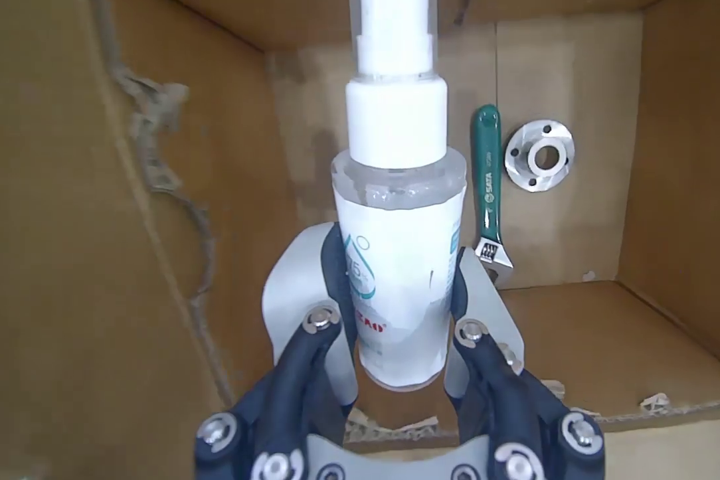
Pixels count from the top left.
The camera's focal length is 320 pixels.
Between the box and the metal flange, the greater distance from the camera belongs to the metal flange.
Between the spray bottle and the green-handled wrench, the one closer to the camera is the spray bottle.
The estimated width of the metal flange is 57 millimeters.
